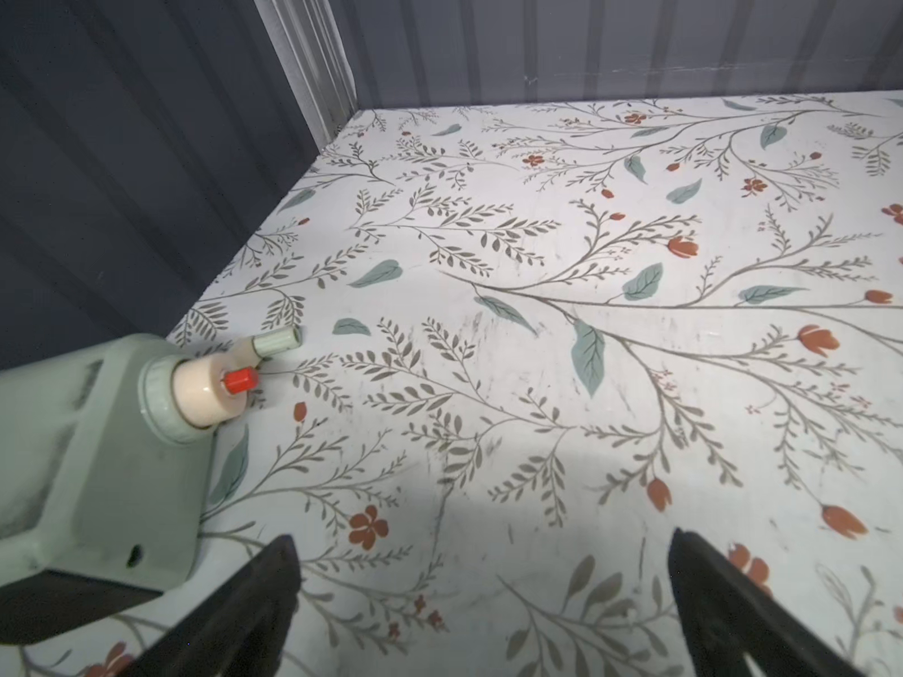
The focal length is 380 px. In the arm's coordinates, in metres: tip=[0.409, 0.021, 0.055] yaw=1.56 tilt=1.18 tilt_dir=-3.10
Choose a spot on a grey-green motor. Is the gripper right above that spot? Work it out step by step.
Grey-green motor: at (60, 469)
Spot straight below the gripper: (497, 592)
Gap right in the picture ~ -0.120 m
Gap up in the picture ~ 0.023 m
Picture right, in the arm's axes = (cos(yaw), sin(yaw)) = (cos(1.56), sin(1.56)) = (0.011, 1.000)
Picture up, in the arm's axes = (-sin(yaw), cos(yaw)) = (-1.000, 0.011)
Move = gap right * picture right + gap up * picture up = -0.120 * (0.011, 1.000) + 0.023 * (-1.000, 0.011) = (-0.024, -0.120) m
New position = tip + move = (0.409, 0.021) + (-0.024, -0.120) = (0.385, -0.099) m
Distance to move = sqrt((-0.024)**2 + (-0.120)**2) = 0.122 m
Lined up (within 0.02 m)? 0.122 >= 0.02, so no
